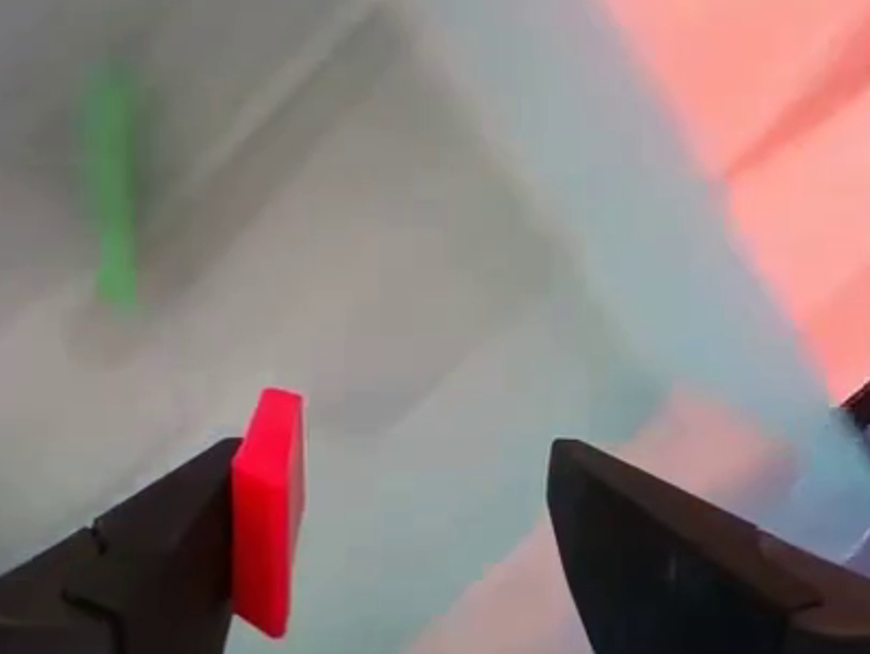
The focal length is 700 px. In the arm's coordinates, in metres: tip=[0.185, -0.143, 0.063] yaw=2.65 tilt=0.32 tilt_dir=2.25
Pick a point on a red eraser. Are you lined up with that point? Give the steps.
Red eraser: at (273, 555)
Going straight down, the gripper lands at: (297, 291)
Offset right in the image ~ -0.025 m
Offset up in the image ~ 0.005 m, ignoring height (the point only appears below the landing spot because of the viewpoint)
Image right, in the arm's axes = (cos(yaw), sin(yaw)) = (cos(2.65), sin(2.65)) = (-0.882, 0.472)
Image up, in the arm's axes = (-sin(yaw), cos(yaw)) = (-0.472, -0.882)
Move = offset right * image right + offset up * image up = -0.025 * (-0.882, 0.472) + 0.005 * (-0.472, -0.882) = (0.020, -0.016) m
New position = tip + move = (0.185, -0.143) + (0.020, -0.016) = (0.205, -0.159) m
Distance to move = sqrt(0.020**2 + (-0.016)**2) = 0.026 m
Lined up (within 0.02 m)? 0.026 >= 0.02, so no
